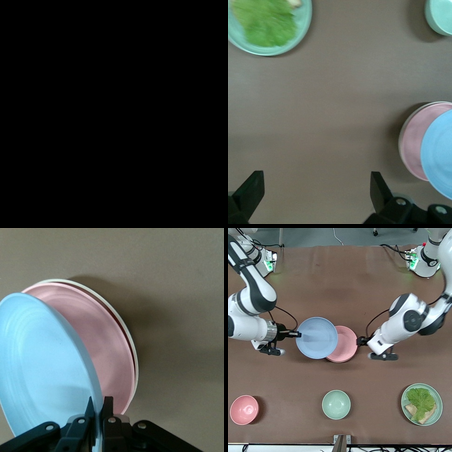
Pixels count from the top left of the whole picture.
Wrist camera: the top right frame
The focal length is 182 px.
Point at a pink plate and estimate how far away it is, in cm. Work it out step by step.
Position in the image: (413, 145)
Endpoints: (408, 169), (436, 101)
Span in the image = √((436 - 408)² + (169 - 101)²) = 74 px
Physical span ≈ 18.1 cm
Distance = focal length × physical span / span in the image = 182 × 18.1 / 74 = 44.5 cm
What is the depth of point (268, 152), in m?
0.449
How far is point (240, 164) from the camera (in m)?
0.448
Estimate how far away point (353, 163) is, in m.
0.472
